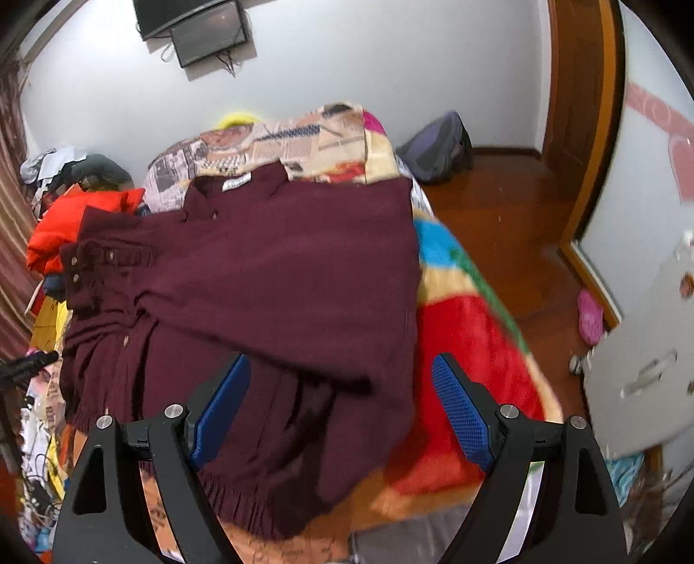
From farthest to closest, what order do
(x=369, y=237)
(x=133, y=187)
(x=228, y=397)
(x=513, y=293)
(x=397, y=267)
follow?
(x=133, y=187), (x=513, y=293), (x=369, y=237), (x=397, y=267), (x=228, y=397)

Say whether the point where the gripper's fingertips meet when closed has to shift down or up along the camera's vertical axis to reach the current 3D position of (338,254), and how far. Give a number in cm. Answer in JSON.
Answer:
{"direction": "up", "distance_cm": 6.5}

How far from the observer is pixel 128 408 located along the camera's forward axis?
0.161 metres

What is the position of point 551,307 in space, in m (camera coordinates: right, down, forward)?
(0.769, 0.069, 0.746)

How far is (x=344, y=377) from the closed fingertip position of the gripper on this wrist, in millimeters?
40

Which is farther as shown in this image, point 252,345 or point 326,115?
point 326,115

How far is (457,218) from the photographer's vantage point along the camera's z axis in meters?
1.113

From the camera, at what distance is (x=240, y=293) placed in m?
0.223

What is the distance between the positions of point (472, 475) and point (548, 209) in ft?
4.956

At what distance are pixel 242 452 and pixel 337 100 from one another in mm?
1574

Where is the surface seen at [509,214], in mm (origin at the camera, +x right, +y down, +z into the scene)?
(833, -359, 1083)

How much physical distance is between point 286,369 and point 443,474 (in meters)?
0.134

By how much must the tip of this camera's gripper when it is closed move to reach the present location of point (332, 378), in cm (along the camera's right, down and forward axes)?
(-0.5, 2.2, 3.7)

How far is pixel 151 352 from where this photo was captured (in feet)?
0.654

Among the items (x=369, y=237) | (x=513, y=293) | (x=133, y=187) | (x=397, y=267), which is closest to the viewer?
(x=397, y=267)

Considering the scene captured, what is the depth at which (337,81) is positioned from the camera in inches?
44.27

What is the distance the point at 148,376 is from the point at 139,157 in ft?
5.780

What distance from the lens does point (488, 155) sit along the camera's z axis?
1490 mm

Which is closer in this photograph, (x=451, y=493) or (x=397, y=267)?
(x=451, y=493)

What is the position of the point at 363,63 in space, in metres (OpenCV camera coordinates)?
(0.130, -1.192, 1.047)

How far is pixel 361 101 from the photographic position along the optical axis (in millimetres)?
1231

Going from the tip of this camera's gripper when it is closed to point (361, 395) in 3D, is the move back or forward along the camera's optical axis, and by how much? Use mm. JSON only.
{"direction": "forward", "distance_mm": 32}

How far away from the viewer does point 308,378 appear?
174 millimetres

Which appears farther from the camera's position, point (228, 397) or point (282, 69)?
point (282, 69)

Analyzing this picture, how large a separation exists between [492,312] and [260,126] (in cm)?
81.4

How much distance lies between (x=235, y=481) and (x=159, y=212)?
1.503 ft

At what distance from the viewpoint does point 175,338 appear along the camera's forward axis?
0.209 metres
